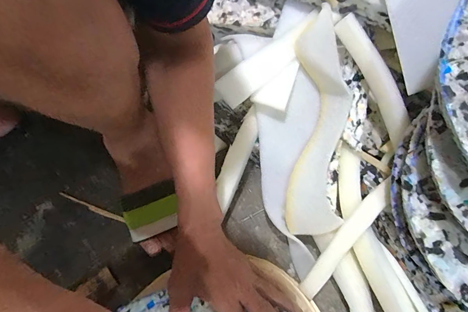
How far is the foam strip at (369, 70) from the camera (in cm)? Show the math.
Endpoints: (343, 16), (403, 137)
Real span ≈ 18.2 cm
Span in pixels = √((403 - 343)² + (137 - 16)²) = 135 px
Focal length ≈ 300 px
Distance = focal length × real span / span in pixels = 300 × 18.2 / 135 = 40.4 cm
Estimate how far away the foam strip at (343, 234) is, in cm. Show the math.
Endpoints: (389, 182), (303, 292)
Real span ≈ 19.9 cm
Span in pixels = √((389 - 303)² + (292 - 182)²) = 140 px
Distance = focal length × real span / span in pixels = 300 × 19.9 / 140 = 42.6 cm
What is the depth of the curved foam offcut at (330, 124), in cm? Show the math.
Endpoints: (327, 4), (312, 235)
Real span ≈ 32.3 cm
Span in pixels = √((327 - 312)² + (235 - 4)²) = 231 px
Distance = focal length × real span / span in pixels = 300 × 32.3 / 231 = 41.9 cm
